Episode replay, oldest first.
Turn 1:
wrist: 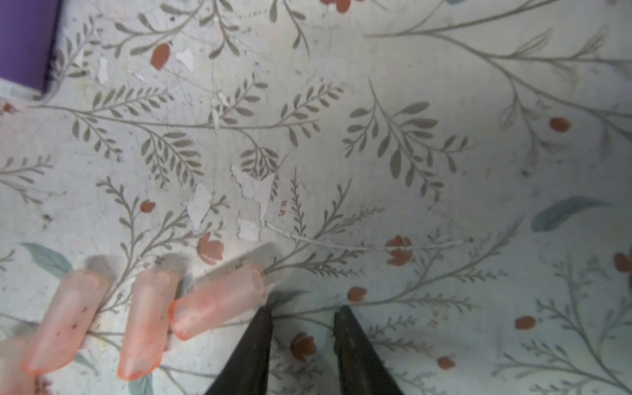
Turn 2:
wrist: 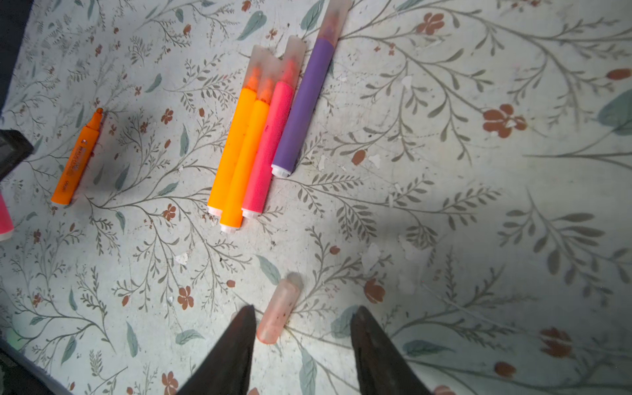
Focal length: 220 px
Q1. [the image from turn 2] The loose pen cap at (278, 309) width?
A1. 1.6 cm

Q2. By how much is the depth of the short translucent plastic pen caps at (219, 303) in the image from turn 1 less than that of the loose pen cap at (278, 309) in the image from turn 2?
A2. 5.2 cm

